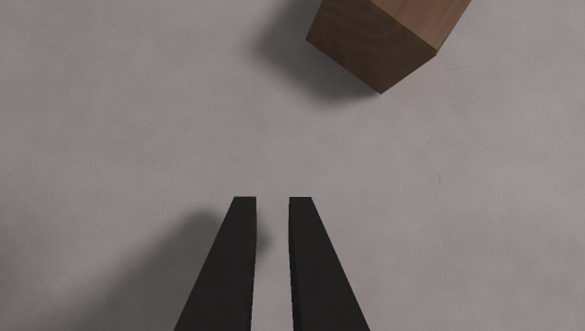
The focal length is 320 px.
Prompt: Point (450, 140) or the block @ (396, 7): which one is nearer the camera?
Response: the block @ (396, 7)

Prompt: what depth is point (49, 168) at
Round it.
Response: roughly 9 centimeters

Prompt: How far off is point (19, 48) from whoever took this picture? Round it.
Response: roughly 9 centimeters

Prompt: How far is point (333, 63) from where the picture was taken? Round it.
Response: roughly 11 centimeters

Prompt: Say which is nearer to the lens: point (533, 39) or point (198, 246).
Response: point (198, 246)

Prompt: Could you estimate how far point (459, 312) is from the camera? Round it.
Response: roughly 11 centimeters

